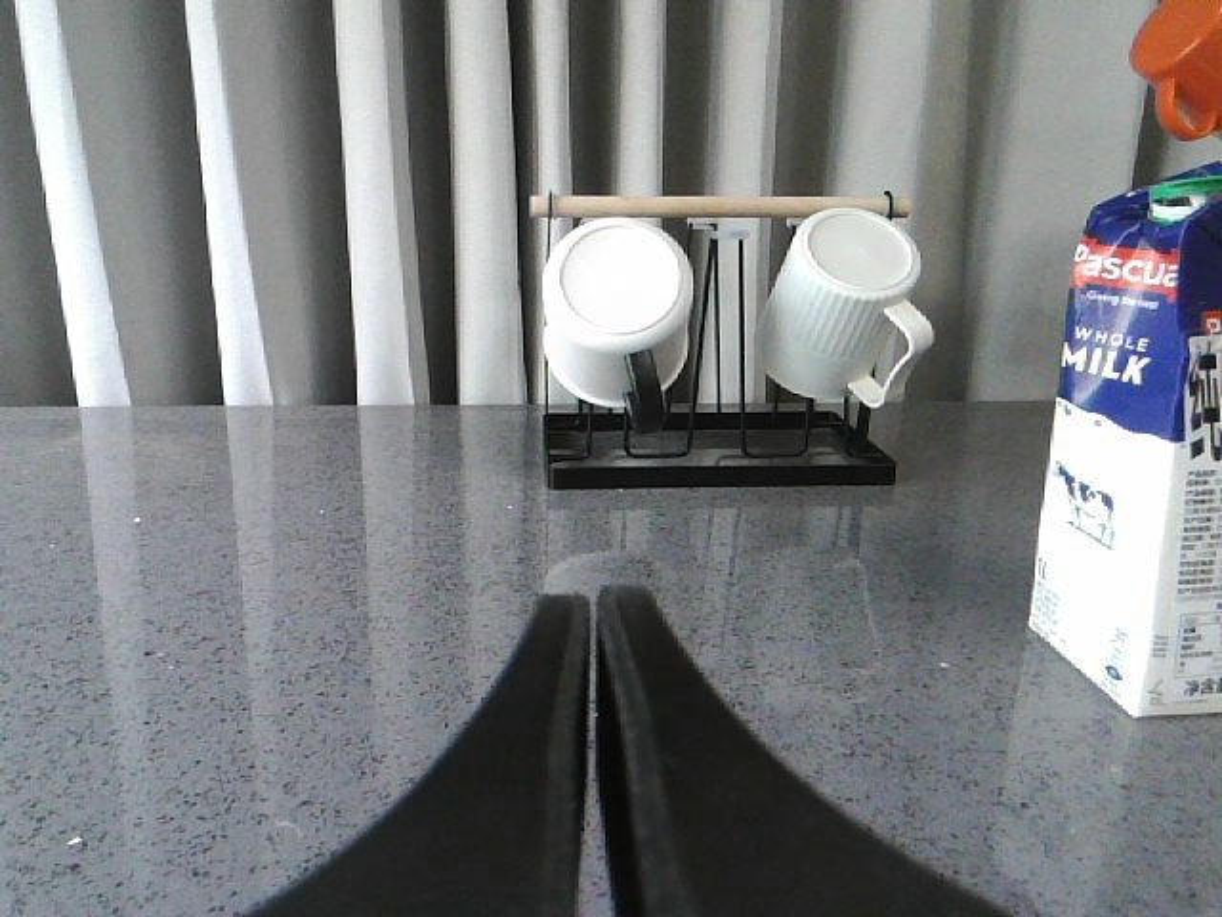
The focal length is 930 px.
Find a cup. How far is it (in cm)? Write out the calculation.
Pixel: (837, 304)
Opposite edges: (817, 397), (891, 221)
Span in pixels = sqrt((891 - 817)**2 + (397 - 221)**2) = 191 px
True span ~ 11.7 cm
Depth = focal length * true span / span in pixels = 930 * 11.7 / 191 = 57.0 cm
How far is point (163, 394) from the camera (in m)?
0.768
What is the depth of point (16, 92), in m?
0.724
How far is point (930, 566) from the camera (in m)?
0.485
